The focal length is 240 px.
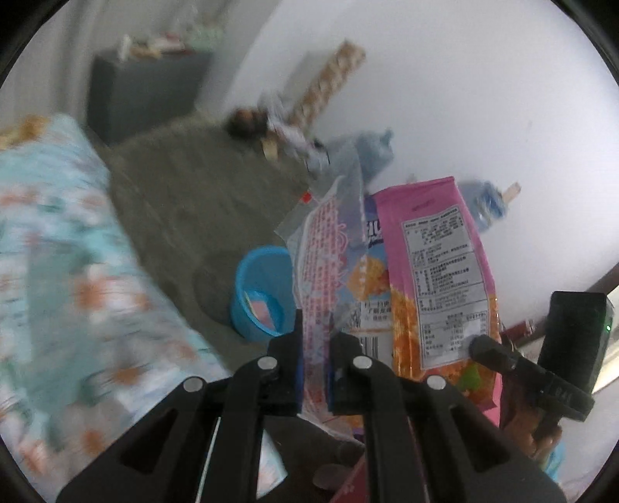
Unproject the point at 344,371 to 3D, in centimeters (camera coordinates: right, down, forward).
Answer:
(1.2, 3.9, 7.7)

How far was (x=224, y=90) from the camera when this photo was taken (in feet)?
3.096

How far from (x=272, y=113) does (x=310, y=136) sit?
0.926ft

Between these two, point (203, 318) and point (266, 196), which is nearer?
point (203, 318)

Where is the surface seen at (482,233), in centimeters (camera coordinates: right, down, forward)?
(104.6, -16.0, 115.9)

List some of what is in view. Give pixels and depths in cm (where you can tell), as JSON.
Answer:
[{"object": "clear wrapper", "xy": [321, 255]}, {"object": "bed", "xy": [65, 271]}, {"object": "pink snack bag", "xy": [440, 278], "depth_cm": 12.4}, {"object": "blue bin", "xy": [247, 305]}]

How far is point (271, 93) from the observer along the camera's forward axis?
122.2cm

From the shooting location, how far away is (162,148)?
0.795 metres

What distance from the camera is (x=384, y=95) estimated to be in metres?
1.090

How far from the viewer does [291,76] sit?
4.012 ft

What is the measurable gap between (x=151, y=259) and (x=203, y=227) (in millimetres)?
216

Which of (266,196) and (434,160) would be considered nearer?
(266,196)

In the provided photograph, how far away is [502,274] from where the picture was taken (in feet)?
4.333

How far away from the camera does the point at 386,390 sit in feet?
0.202

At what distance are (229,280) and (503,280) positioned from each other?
1819 millimetres

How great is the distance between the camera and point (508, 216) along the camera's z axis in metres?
1.093

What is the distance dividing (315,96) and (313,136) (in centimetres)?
28.4

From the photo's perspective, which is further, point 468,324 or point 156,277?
point 156,277
